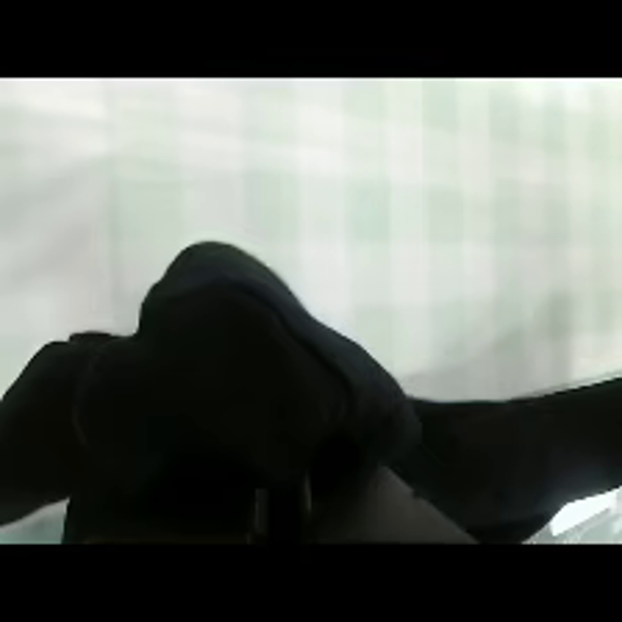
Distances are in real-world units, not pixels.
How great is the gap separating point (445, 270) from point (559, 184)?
0.552ft

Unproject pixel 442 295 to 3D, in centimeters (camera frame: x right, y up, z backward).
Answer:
(10.5, 1.8, -45.7)

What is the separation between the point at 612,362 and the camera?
1.968ft

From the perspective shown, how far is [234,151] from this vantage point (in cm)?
35.2

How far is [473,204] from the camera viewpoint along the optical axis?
479 mm

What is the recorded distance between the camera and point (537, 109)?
0.534 metres

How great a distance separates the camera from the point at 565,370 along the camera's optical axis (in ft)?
1.810

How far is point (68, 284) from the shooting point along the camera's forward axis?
29.6cm

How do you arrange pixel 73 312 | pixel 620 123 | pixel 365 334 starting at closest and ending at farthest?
pixel 73 312 → pixel 365 334 → pixel 620 123

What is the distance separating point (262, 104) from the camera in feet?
1.195

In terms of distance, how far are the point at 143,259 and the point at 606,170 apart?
467 millimetres

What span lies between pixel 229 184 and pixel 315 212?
0.060 metres

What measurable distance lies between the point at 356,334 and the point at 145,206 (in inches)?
6.00

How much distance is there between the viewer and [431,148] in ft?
1.483

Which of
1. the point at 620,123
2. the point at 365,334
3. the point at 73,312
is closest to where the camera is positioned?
the point at 73,312

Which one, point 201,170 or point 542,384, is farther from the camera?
point 542,384

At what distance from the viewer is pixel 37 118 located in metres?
0.289

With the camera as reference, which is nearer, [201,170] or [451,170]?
[201,170]

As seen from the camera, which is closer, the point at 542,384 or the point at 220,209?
the point at 220,209

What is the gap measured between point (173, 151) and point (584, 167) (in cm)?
40.2

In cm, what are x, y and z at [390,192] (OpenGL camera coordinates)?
(6.4, 8.2, -42.5)

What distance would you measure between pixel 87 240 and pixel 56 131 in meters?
0.049

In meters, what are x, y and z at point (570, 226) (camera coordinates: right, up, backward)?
(0.236, 0.081, -0.561)
